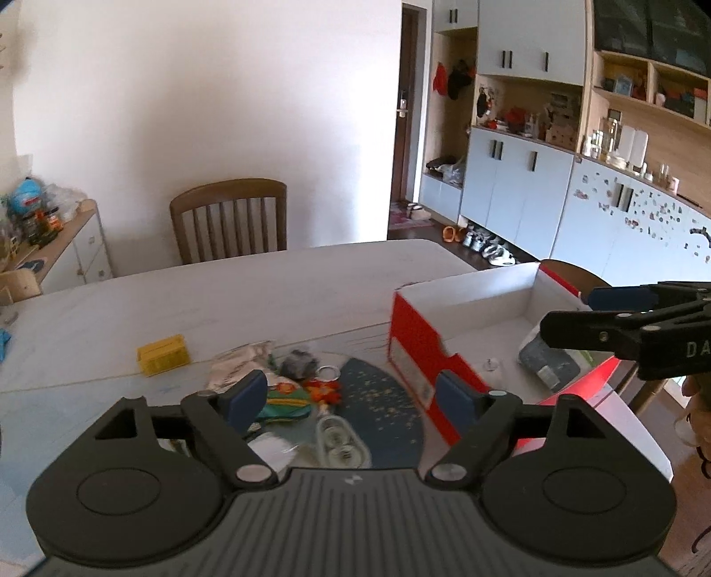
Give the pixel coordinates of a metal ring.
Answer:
(328, 372)

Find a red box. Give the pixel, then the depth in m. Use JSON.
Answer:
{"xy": [418, 351], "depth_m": 0.366}

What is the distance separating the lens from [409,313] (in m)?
0.374

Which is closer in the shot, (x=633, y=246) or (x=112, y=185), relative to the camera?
(x=112, y=185)

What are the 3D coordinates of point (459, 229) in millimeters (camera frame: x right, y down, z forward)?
(936, -579, 2788)

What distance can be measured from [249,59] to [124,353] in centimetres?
110.1

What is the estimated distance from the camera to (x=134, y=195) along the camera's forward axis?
1.039 meters

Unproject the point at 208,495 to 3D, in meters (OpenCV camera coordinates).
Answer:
(-0.026, 0.036, 0.048)

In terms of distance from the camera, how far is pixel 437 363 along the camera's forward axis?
33.2 cm

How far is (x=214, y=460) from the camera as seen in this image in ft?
0.209

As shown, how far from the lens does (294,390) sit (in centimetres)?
34.8

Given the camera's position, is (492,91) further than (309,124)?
Yes

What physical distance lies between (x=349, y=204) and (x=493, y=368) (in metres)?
1.194

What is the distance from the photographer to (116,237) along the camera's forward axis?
1.079 m

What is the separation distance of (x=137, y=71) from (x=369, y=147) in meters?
1.021

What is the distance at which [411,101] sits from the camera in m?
2.829

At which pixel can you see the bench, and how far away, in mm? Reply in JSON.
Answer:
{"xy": [267, 284], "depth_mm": 594}

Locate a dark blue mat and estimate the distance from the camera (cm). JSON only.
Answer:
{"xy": [382, 409], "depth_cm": 37.7}

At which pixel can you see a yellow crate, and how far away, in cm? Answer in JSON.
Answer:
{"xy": [162, 355], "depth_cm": 38.5}

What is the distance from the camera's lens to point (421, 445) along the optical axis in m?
0.332

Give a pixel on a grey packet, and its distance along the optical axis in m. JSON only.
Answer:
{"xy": [549, 364], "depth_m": 0.387}

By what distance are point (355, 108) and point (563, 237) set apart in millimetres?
1539

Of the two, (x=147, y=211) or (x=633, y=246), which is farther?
(x=633, y=246)
